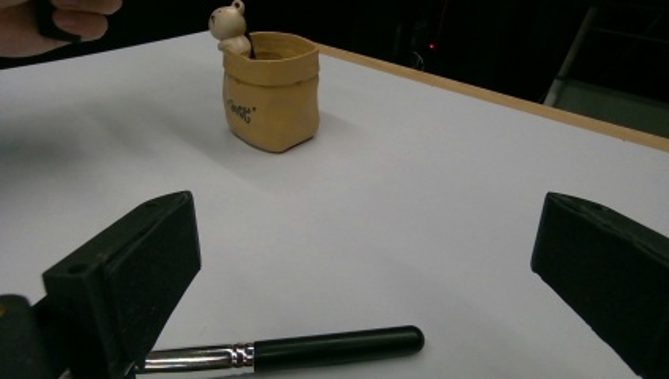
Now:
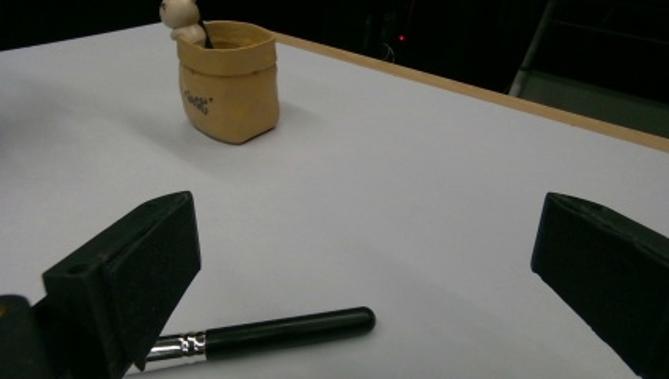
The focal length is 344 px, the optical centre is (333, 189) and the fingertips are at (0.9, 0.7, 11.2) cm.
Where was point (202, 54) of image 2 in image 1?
[248, 65]
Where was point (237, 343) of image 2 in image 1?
[285, 357]
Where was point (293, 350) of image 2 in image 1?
[340, 367]
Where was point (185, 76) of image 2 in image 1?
[229, 85]
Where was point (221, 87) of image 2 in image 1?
[265, 97]
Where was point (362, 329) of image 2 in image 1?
[410, 349]
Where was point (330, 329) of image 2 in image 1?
[379, 347]
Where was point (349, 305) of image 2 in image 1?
[394, 323]
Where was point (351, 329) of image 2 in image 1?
[399, 348]
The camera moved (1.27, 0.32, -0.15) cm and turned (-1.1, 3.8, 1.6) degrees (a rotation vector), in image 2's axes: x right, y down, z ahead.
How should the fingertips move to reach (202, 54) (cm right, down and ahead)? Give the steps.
Match in image 1: (248, 65)
Lens distortion: small
With the camera's turn undone = (248, 65) rotated by (1.1, -3.8, -1.6) degrees = (219, 58)
Shift in x = 219 - 202 = 17 px
Pixels from centre = 219 - 333 = -114 px
Depth = (focal length * move right - pixels from centre * move ahead) / shift = (344 * 1.27 - (-114) * (-0.15)) / 17 = (436.88 - 17.1) / 17 = 419.78 / 17 = 24.7 cm
Right of the camera = (x - centre x) * depth / focal length = (202 - 333) * 24.7 / 344 = -9.4 cm
Down from the camera = (y - centre y) * depth / focal length = (54 - 189) * 24.7 / 344 = -9.7 cm
Offset = (right, down, depth) - fingertips = (-9.4, -9.7, 24.7) - (0.9, 0.7, 11.2) = (-10.3, -10.4, 13.5) cm
Would closing now pinch that exact spot? no
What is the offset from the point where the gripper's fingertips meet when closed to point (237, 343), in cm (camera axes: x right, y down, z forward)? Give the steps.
Match in image 1: (285, 357)
Lens distortion: small
With the camera's turn undone = (285, 357) rotated by (1.1, -3.8, -1.6) degrees = (267, 352)
Shift in x = 267 - 237 = 30 px
Pixels from centre = 267 - 333 = -66 px
Depth = (focal length * move right - pixels from centre * move ahead) / shift = (344 * 1.27 - (-66) * (-0.15)) / 30 = (436.88 - 9.9) / 30 = 426.98 / 30 = 14.2 cm
Right of the camera = (x - centre x) * depth / focal length = (237 - 333) * 14.2 / 344 = -4.0 cm
Down from the camera = (y - centre y) * depth / focal length = (343 - 189) * 14.2 / 344 = 6.4 cm
Offset = (right, down, depth) - fingertips = (-4.0, 6.4, 14.2) - (0.9, 0.7, 11.2) = (-4.9, 5.7, 3.0) cm
Would closing now pinch that exact spot? no
